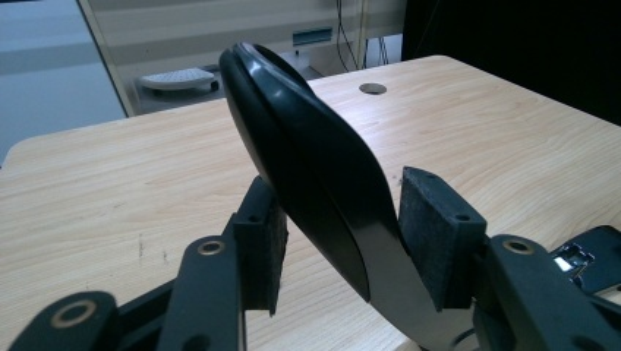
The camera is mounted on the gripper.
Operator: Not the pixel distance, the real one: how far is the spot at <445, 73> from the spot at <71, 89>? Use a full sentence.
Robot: Going straight from the spot at <445, 73> to the spot at <71, 89> covers 51.5in.
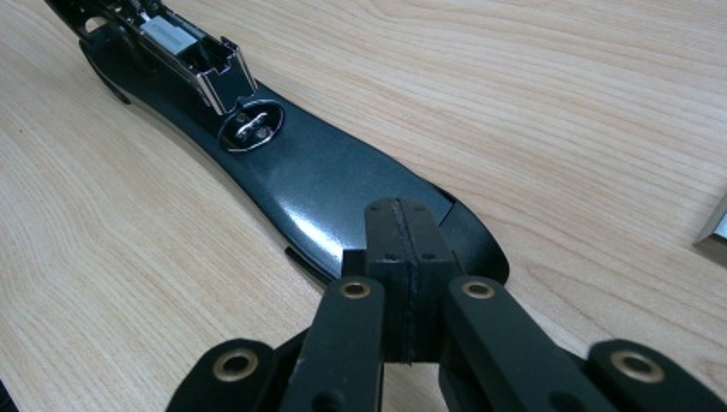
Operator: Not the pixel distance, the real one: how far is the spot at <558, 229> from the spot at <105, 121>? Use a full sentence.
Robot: Going straight from the spot at <558, 229> to the spot at <105, 121> covers 8.3in.
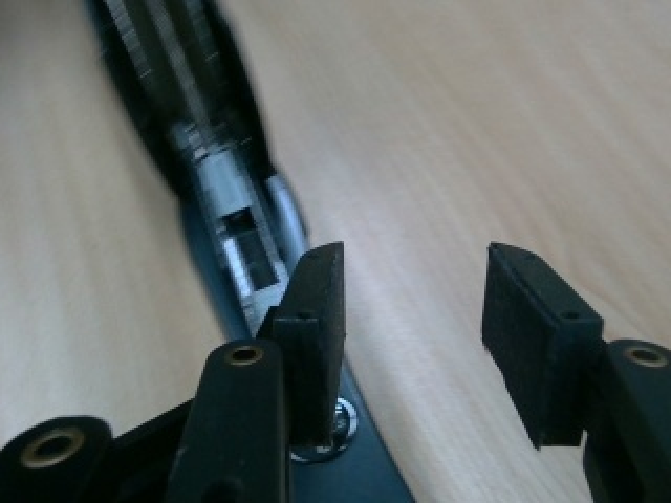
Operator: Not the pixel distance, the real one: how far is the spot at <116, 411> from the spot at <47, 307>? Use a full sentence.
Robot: Going straight from the spot at <116, 411> to the spot at <47, 307> covers 2.3in.
